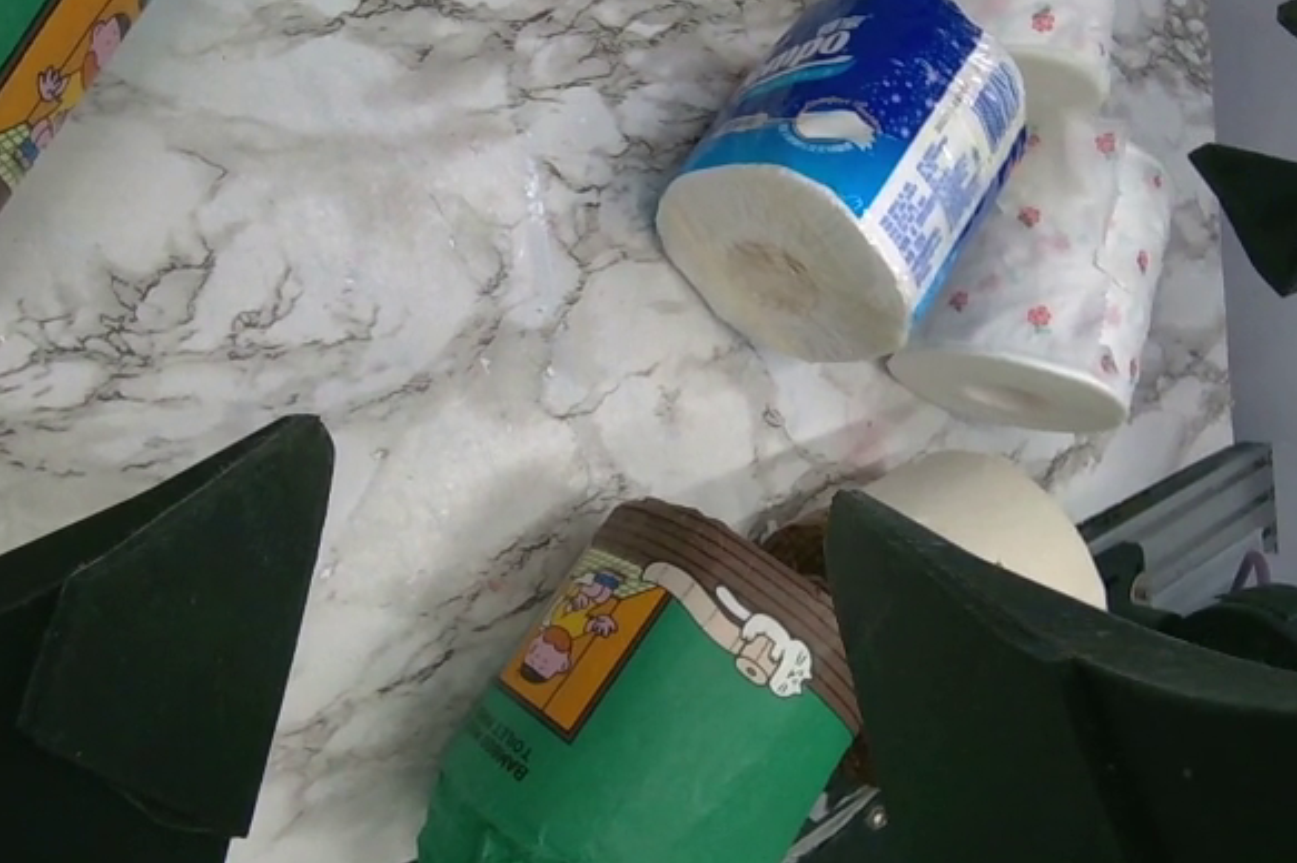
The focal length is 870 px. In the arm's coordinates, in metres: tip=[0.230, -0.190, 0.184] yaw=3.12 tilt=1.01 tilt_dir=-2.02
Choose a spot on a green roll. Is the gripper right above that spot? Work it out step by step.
Green roll: at (632, 779)
Going straight down, the gripper lands at: (301, 462)
Gap right in the picture ≈ 0.072 m
Gap up in the picture ≈ -0.091 m
Picture right, in the arm's axes = (cos(yaw), sin(yaw)) = (cos(3.12), sin(3.12)) = (-1.000, 0.022)
Picture up, in the arm's axes = (-sin(yaw), cos(yaw)) = (-0.022, -1.000)
Move = gap right × picture right + gap up × picture up = 0.072 × (-1.000, 0.022) + (-0.091) × (-0.022, -1.000) = (-0.070, 0.093) m
Target = tip + move = (0.230, -0.190) + (-0.070, 0.093) = (0.160, -0.097) m
Distance to move = √((-0.070)² + 0.093²) = 0.116 m
Lined up (within 0.02 m)? 0.116 ≥ 0.02, so no
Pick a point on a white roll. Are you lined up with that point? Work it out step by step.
White roll: at (1028, 341)
Going straight down, the gripper lands at: (301, 462)
Gap right in the picture ≈ 0.281 m
Gap up in the picture ≈ 0.046 m
Picture right, in the arm's axes = (cos(yaw), sin(yaw)) = (cos(3.12), sin(3.12)) = (-1.000, 0.022)
Picture up, in the arm's axes = (-sin(yaw), cos(yaw)) = (-0.022, -1.000)
Move = gap right × picture right + gap up × picture up = 0.281 × (-1.000, 0.022) + 0.046 × (-0.022, -1.000) = (-0.282, -0.040) m
Target = tip + move = (0.230, -0.190) + (-0.282, -0.040) = (-0.052, -0.230) m
Distance to move = √((-0.282)² + (-0.040)²) = 0.285 m
Lined up (within 0.02 m)? 0.285 ≥ 0.02, so no
